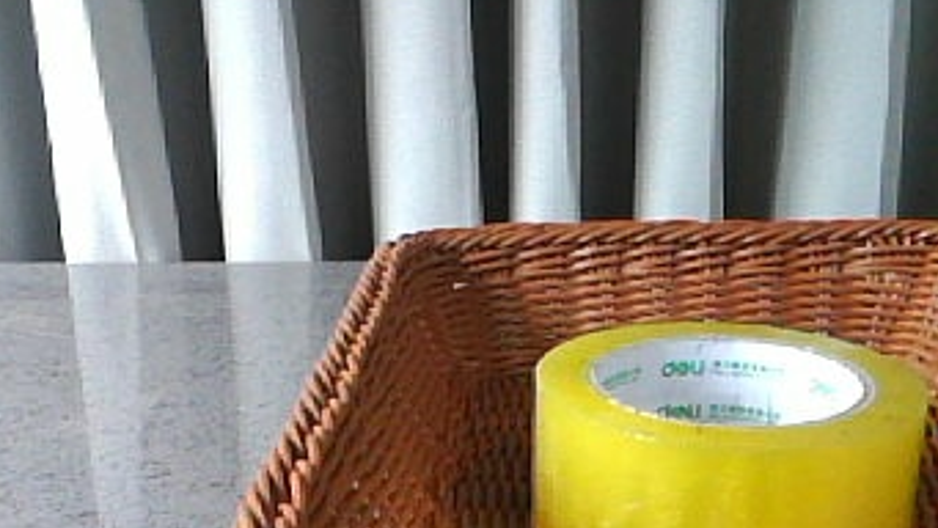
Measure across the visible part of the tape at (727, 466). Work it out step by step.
Physical size: about 10.5 cm
Opposite edges: (534, 454), (916, 480)
Apparent size = sqrt((916 - 534)^2 + (480 - 454)^2) = 383 px
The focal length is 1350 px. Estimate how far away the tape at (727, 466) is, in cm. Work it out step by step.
Distance from the camera = focal length * physical size / apparent size = 1350 * 10.5 / 383 = 37.0 cm
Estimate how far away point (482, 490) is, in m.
0.449
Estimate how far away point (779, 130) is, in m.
0.764
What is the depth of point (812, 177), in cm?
75.9
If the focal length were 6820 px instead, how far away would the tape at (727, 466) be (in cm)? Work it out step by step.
Distance from the camera = focal length * physical size / apparent size = 6820 * 10.5 / 383 = 187.0 cm
